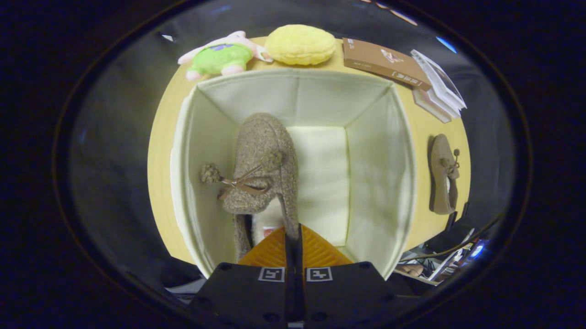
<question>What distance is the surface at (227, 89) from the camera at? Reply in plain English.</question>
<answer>The range from the camera to the surface at (227, 89) is 12.2 cm.</answer>
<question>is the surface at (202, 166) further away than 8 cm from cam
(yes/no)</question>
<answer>yes</answer>
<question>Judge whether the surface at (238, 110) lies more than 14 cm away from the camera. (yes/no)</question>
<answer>yes</answer>
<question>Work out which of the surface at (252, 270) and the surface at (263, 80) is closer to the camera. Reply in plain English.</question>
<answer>Weighing the surface at (252, 270) against the surface at (263, 80) for camera distance, the nearer is the surface at (252, 270).</answer>
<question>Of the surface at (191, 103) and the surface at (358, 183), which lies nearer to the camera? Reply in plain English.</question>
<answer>In the comparison between the surface at (191, 103) and the surface at (358, 183), the closer to the camera is the surface at (191, 103).</answer>
